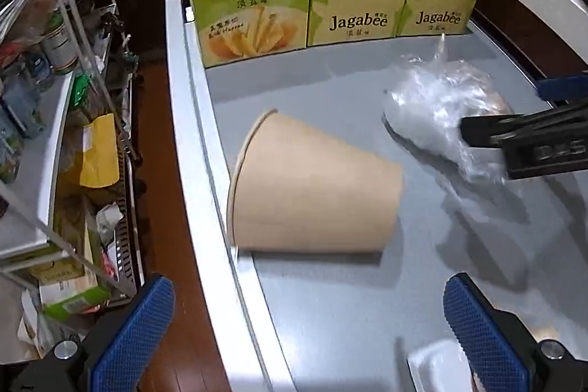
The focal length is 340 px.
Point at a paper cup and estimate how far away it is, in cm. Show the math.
Position in the image: (305, 192)
Opposite edges: (232, 174), (398, 206)
Apparent size = √((398 − 232)² + (206 − 174)²) = 169 px
Actual size ≈ 8.8 cm
Depth = focal length × actual size ÷ apparent size = 340 × 8.8 ÷ 169 = 17.7 cm
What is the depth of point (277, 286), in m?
0.199
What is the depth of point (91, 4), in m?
0.843
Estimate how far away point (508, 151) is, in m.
0.134
